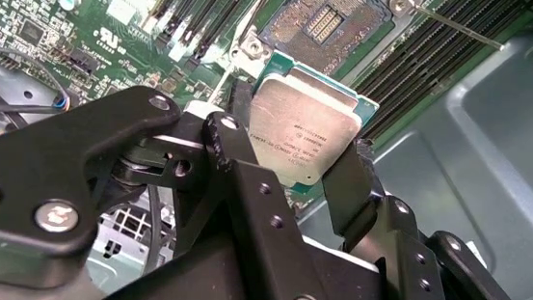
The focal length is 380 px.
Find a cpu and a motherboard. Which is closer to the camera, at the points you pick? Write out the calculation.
Cpu: at (302, 136), depth: about 14.7 cm
Motherboard: at (108, 28), depth: about 22.3 cm
Depths: 14.7 < 22.3
Closer: cpu
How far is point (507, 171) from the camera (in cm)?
18.4
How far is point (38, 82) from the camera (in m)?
0.25
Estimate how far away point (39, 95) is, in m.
0.26
